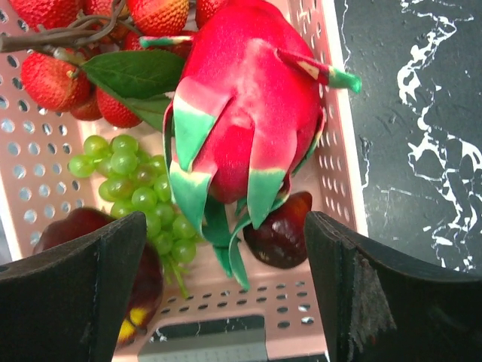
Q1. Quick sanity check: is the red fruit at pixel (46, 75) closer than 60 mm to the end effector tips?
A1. No.

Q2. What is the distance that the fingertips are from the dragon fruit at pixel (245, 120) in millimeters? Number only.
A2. 49

